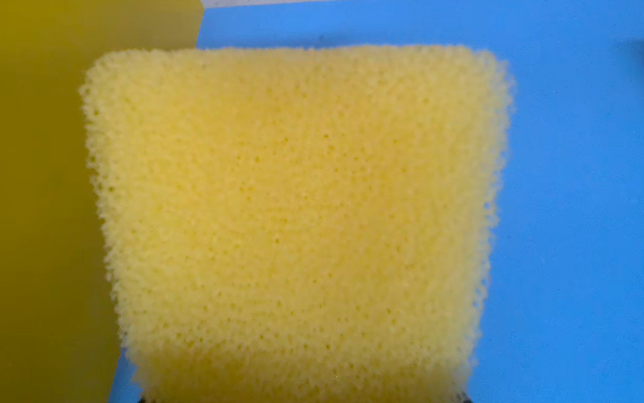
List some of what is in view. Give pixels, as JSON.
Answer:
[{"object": "yellow sponge", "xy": [291, 217]}]

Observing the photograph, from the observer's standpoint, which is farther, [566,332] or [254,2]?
[254,2]

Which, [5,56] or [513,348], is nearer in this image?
[5,56]

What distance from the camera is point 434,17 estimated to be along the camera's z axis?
0.576ft

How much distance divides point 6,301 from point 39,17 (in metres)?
0.068

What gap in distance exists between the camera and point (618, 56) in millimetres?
158

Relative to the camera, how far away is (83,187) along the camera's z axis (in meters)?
0.105

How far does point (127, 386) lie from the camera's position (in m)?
0.122

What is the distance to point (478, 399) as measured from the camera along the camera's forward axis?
0.380 ft

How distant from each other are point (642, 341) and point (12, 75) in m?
0.191

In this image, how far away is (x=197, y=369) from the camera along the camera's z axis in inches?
2.42

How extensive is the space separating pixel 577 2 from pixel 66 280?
0.776 feet

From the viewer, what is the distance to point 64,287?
0.100m

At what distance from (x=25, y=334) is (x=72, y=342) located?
17 millimetres

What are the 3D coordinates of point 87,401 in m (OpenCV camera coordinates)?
(-0.073, 0.058, 0.110)

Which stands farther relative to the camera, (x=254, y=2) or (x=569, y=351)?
(x=254, y=2)

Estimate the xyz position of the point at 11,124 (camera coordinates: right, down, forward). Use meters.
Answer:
(-0.076, -0.017, 0.081)

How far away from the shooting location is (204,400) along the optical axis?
0.063 metres
